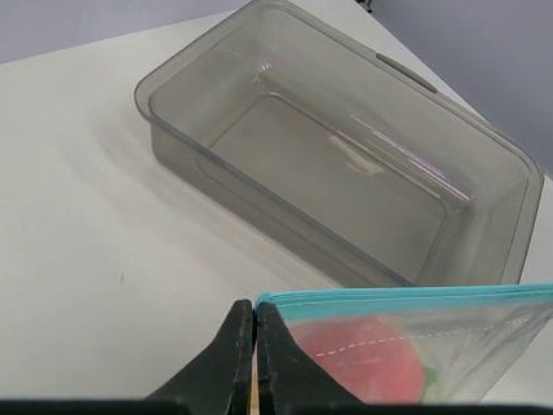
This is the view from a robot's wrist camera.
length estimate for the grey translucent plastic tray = 421 millimetres.
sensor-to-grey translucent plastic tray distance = 659 millimetres.
